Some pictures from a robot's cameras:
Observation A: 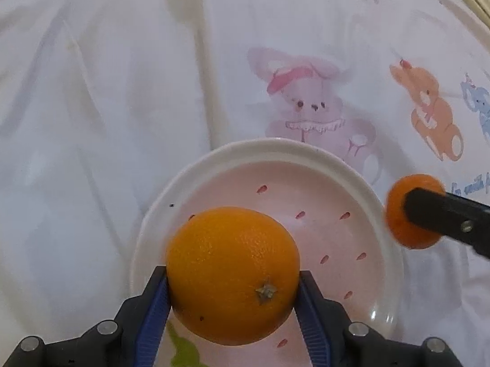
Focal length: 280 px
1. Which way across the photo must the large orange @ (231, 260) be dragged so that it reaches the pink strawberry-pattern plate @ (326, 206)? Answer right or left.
right
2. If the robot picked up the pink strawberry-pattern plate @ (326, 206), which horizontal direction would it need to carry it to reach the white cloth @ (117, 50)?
left
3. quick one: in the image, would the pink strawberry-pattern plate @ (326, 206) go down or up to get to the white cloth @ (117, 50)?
up
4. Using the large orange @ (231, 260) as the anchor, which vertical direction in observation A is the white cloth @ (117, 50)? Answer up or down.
up
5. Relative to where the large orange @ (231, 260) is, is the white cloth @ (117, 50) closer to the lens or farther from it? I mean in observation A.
farther
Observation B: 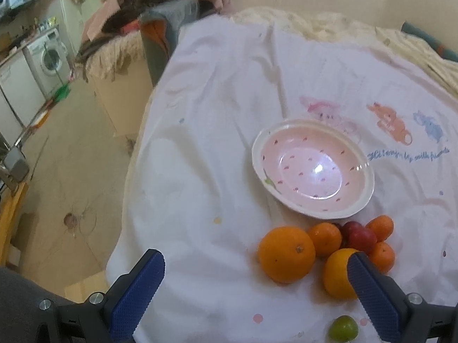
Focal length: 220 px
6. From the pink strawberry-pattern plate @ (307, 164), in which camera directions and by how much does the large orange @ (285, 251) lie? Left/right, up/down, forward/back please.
5.4 cm to the left, 10.5 cm down and 13.2 cm back
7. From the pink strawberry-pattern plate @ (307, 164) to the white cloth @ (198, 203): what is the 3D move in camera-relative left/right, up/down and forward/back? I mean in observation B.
15.6 cm to the left, 6.0 cm down and 8.4 cm back
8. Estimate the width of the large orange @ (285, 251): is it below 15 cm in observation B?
yes
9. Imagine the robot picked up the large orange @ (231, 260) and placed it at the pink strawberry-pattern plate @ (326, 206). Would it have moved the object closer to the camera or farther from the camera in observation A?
farther
